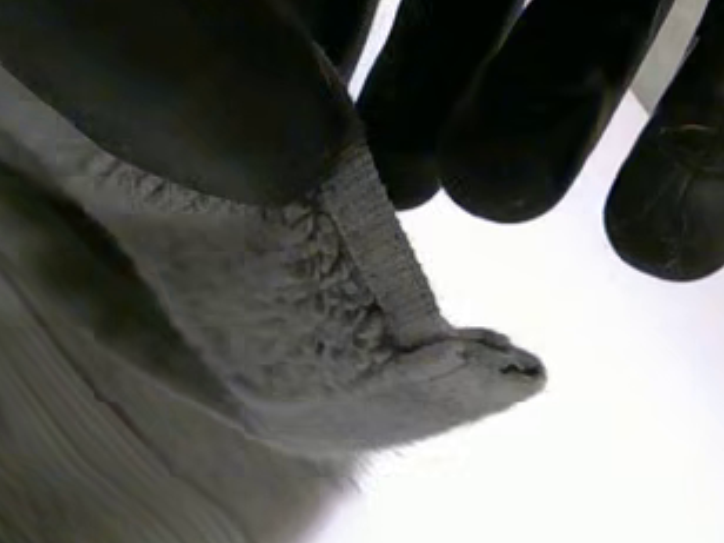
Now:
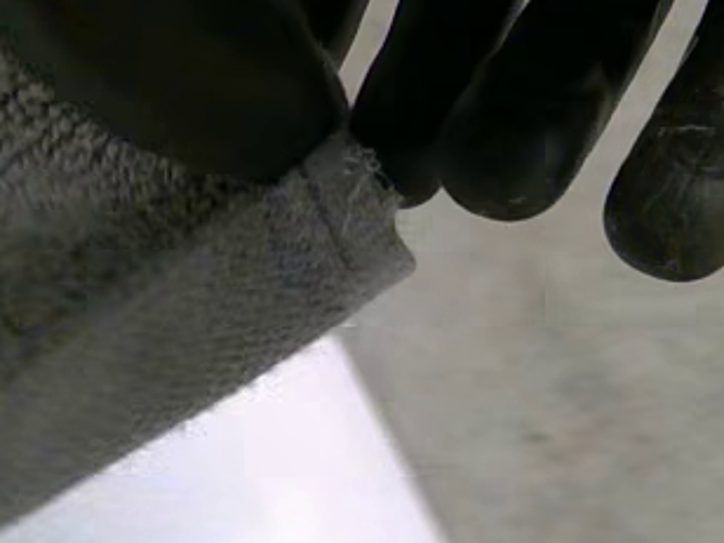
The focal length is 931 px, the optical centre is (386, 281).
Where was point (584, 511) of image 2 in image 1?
out of view
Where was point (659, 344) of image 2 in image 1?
out of view
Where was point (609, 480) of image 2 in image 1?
out of view
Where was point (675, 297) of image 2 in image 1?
out of view
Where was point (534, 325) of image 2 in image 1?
out of view
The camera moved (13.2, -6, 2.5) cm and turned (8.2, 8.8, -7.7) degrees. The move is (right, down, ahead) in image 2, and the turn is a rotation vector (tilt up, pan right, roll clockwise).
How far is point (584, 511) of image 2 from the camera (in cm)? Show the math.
Match in image 1: out of view, so can't triangulate
Depth by eye ~ 67.0 cm
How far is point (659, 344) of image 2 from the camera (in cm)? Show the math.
Match in image 1: out of view, so can't triangulate
Depth by eye ~ 63.4 cm
